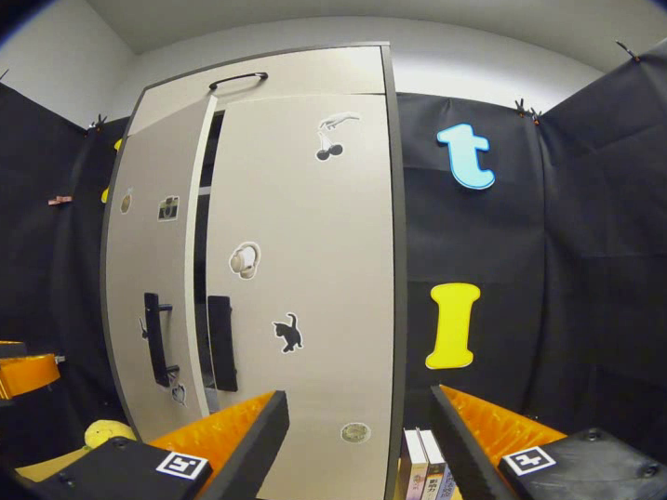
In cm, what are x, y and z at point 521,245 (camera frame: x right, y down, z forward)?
(65.4, -2.2, 89.4)

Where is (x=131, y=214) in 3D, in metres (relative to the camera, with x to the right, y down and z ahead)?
(-0.322, -0.067, 0.394)

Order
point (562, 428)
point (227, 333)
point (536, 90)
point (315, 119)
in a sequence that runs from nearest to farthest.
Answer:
point (227, 333) → point (315, 119) → point (562, 428) → point (536, 90)

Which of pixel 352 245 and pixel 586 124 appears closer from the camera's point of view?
pixel 352 245

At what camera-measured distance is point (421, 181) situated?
94.1cm

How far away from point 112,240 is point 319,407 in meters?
0.46

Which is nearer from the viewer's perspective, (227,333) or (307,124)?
(227,333)

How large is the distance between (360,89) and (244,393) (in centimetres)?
56.3

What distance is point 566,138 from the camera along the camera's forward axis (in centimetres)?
77.9

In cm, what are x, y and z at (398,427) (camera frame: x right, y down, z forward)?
(9.2, 29.6, 36.0)

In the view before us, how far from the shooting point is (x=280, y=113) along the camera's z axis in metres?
0.43

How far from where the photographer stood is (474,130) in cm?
96.7

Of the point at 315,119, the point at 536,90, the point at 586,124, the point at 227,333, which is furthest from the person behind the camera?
the point at 536,90

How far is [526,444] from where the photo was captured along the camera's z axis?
6.5cm

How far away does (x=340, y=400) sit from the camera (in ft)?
1.20

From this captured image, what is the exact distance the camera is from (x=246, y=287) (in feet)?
1.29

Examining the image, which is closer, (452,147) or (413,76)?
(452,147)

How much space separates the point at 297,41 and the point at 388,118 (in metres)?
1.32

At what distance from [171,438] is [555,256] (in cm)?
112.8

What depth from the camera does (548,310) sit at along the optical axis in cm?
82.4

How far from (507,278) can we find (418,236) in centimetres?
35.7

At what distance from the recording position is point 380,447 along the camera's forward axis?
0.35 m

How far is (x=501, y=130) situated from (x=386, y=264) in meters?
1.01
